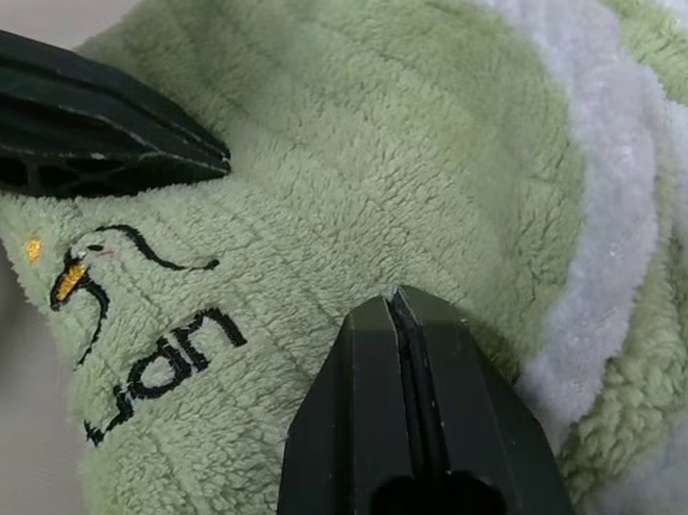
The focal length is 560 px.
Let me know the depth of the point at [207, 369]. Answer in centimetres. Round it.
9 cm
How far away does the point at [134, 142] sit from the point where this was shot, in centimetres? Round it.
12 cm
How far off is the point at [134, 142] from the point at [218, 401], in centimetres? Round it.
6 cm
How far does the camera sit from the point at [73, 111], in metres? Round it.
0.12 m
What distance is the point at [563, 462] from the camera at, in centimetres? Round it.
7 cm
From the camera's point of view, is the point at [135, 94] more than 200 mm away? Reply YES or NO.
NO
